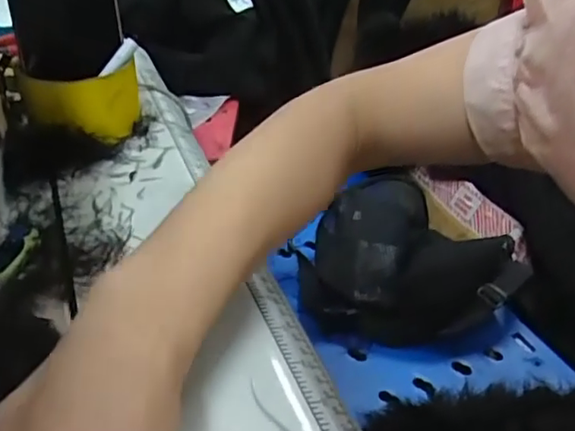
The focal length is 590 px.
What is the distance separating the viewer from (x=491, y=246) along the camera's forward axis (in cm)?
72.0

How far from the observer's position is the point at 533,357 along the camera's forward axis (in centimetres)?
67.2

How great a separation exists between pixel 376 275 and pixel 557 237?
28.0 cm

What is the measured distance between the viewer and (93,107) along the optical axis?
44.6 centimetres

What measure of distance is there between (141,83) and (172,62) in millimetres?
789

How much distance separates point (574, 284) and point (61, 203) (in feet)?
2.121

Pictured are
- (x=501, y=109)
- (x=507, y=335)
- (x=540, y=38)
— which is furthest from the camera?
(x=507, y=335)

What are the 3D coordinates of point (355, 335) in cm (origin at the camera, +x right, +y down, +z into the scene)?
(8.0, 14.2, 69.6)

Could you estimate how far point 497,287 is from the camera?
27.17 inches

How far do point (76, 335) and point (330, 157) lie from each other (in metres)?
0.175

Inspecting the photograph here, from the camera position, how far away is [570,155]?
10.00 inches

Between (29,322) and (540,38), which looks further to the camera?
(29,322)

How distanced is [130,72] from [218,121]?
0.663 m

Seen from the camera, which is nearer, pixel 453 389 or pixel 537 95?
pixel 537 95

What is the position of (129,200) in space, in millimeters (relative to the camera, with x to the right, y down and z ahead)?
(-107, -10, 403)

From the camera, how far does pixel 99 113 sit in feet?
1.491

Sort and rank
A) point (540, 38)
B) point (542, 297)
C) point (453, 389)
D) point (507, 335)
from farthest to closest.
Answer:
point (542, 297) > point (507, 335) > point (453, 389) > point (540, 38)

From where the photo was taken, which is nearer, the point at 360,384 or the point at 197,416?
the point at 197,416

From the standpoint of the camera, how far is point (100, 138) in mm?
442

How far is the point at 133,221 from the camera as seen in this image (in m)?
0.383

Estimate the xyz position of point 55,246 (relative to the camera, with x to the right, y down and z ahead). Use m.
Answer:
(-0.138, 0.019, 0.354)

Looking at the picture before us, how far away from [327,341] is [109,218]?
1.272ft

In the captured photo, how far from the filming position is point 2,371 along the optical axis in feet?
0.855
